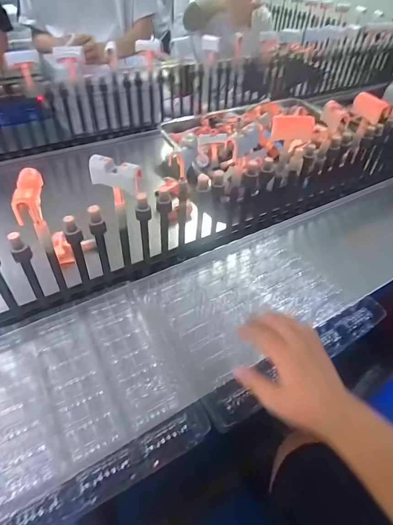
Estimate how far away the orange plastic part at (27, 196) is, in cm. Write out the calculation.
Opposite edges: (23, 168), (22, 225)
Real size ≈ 7.4 cm
Size in the image = √((23 - 22)² + (225 - 168)²) = 57 px
Focal length ≈ 330 px
Distance = focal length · real size / size in the image = 330 · 7.4 / 57 = 42.8 cm
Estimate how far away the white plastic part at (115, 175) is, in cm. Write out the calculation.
Opposite edges: (88, 164), (141, 178)
Real size ≈ 7.6 cm
Size in the image = √((141 - 88)² + (178 - 164)²) = 55 px
Distance = focal length · real size / size in the image = 330 · 7.6 / 55 = 45.6 cm
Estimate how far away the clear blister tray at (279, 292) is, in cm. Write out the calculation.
Opposite edges: (210, 422), (380, 304)
Real size ≈ 37.0 cm
Size in the image = √((380 - 210)² + (422 - 304)²) = 207 px
Distance = focal length · real size / size in the image = 330 · 37.0 / 207 = 59.0 cm
